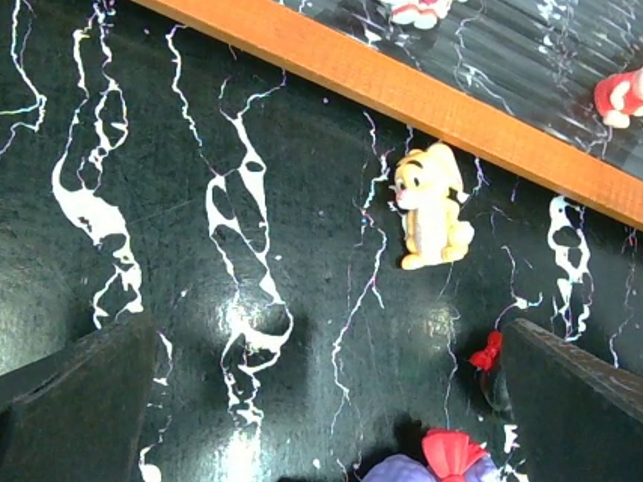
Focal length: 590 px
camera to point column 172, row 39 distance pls 0.232 m
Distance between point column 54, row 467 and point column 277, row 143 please 0.168 m
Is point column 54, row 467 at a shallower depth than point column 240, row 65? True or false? True
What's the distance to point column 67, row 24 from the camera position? 0.220 m
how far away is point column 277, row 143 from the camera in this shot 0.242 m
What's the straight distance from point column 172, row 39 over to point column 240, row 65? 0.028 m
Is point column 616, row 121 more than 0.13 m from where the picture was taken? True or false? True
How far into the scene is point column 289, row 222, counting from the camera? 0.240 m
